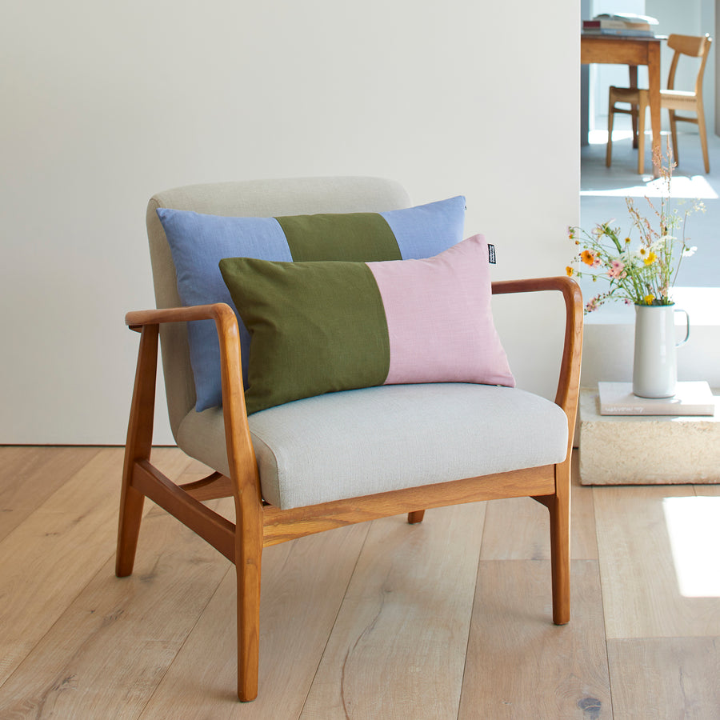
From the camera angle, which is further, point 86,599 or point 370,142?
point 370,142

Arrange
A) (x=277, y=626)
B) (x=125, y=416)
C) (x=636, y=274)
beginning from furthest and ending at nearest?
(x=125, y=416), (x=636, y=274), (x=277, y=626)

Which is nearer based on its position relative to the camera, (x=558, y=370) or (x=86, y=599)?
(x=86, y=599)

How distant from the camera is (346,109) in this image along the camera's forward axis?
2.58 metres

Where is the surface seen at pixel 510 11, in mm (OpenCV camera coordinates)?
(417, -963, 2488)

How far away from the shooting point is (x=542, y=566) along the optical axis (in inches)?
75.7

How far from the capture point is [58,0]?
2570mm

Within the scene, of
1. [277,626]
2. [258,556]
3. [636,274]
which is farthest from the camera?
[636,274]

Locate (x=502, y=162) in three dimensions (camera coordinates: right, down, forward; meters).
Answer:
(0.41, -0.57, 2.58)

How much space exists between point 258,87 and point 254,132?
13 cm

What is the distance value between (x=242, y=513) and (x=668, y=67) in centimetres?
204

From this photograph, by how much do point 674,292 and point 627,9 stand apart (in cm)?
86

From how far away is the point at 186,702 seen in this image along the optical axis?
146 centimetres

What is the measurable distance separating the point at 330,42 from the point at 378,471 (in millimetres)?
1555

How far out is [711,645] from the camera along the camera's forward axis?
157 centimetres

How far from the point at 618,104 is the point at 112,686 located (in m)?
2.17

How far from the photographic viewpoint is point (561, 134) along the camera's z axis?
254cm

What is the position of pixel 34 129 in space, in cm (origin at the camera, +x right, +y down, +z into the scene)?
(-96, -68, 265)

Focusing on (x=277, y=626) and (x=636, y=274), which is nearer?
(x=277, y=626)

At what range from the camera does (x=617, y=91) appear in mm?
2742

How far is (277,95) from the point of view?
259cm

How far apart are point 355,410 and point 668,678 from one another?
0.68 m

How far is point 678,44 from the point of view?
267cm
